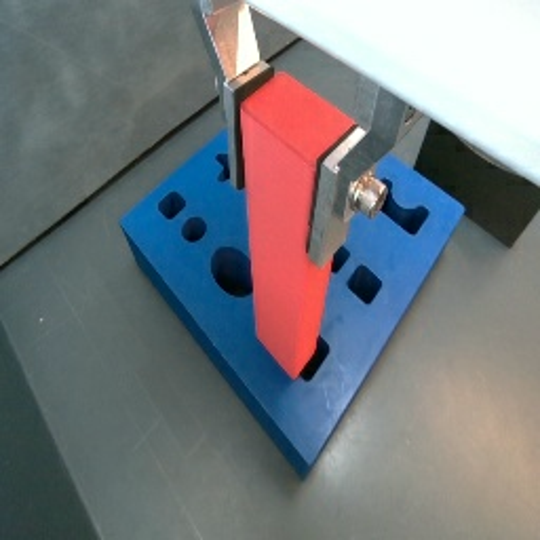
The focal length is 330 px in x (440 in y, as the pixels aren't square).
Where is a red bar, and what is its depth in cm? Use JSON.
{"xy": [287, 127], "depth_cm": 12.8}
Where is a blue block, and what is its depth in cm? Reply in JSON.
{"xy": [178, 241], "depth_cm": 29.4}
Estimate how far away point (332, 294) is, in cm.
26.7
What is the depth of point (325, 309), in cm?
26.2
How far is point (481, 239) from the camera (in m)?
0.350
